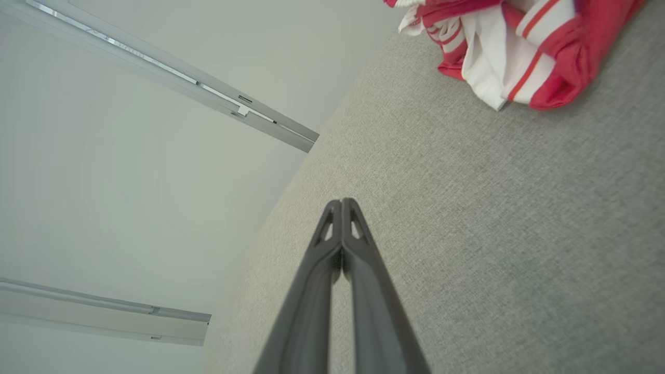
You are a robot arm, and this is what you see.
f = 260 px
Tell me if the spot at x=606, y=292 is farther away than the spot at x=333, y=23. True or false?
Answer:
false
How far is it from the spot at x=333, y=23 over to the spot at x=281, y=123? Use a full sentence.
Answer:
The segment joining the spot at x=333, y=23 and the spot at x=281, y=123 has a length of 297 millimetres.
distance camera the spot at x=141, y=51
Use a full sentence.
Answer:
In this image, the depth of the spot at x=141, y=51 is roughly 570 millimetres.
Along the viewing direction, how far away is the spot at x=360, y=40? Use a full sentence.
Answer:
In this image, the depth of the spot at x=360, y=40 is roughly 667 millimetres.
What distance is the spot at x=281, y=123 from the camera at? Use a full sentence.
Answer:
The distance from the camera to the spot at x=281, y=123 is 761 millimetres.
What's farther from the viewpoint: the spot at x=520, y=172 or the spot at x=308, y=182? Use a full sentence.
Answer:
Of the spot at x=520, y=172 and the spot at x=308, y=182, the more distant from the viewpoint is the spot at x=308, y=182.
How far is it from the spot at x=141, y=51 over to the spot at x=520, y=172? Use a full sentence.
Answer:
The Euclidean distance from the spot at x=141, y=51 to the spot at x=520, y=172 measures 750 millimetres.
